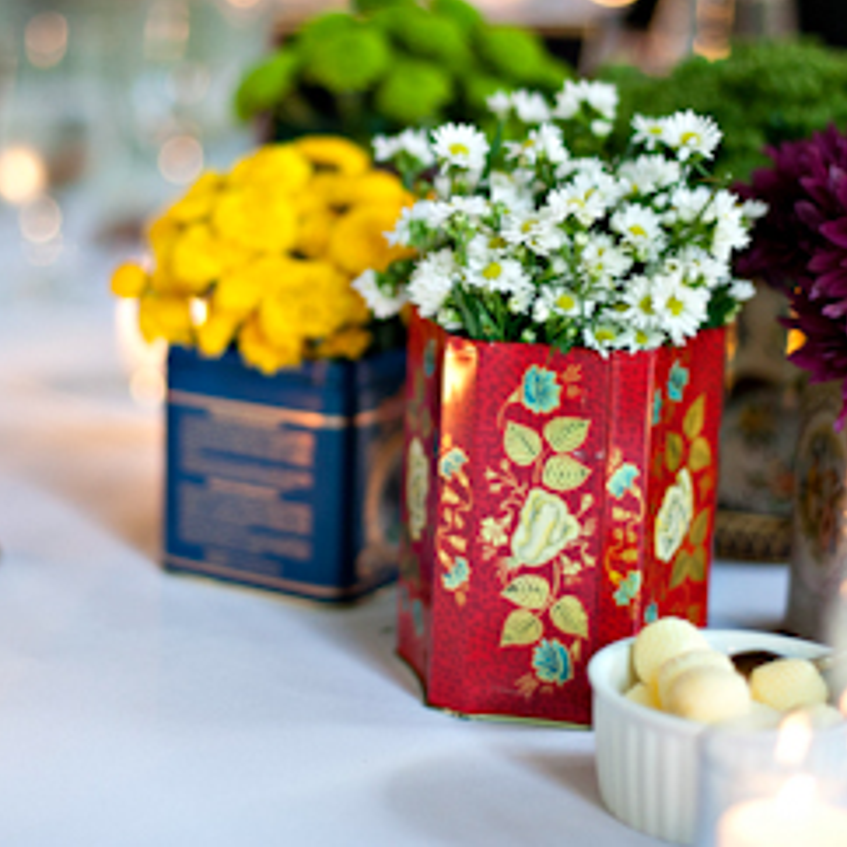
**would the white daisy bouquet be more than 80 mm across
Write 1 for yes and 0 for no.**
1

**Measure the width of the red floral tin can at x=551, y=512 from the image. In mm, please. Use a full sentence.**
A gripper closing on the red floral tin can at x=551, y=512 needs an opening of about 113 mm.

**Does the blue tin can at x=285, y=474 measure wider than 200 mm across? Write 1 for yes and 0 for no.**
0

